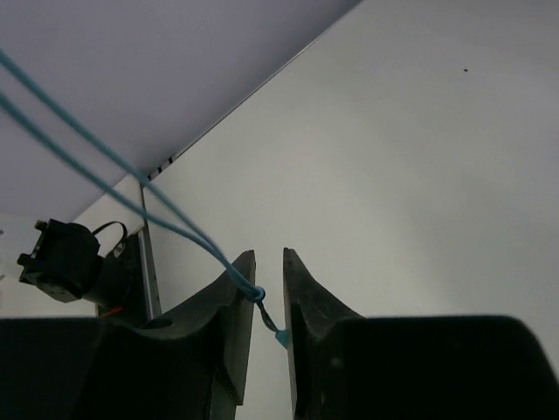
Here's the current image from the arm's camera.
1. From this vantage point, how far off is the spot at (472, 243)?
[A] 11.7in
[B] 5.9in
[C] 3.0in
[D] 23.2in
[A]
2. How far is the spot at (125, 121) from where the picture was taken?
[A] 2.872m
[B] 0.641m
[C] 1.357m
[B]
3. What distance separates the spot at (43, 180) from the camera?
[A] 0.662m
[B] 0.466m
[A]
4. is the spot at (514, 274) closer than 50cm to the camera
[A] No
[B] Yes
[B]
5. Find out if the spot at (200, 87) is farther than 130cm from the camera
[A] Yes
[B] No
[B]
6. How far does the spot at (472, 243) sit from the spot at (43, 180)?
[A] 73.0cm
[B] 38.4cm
[A]
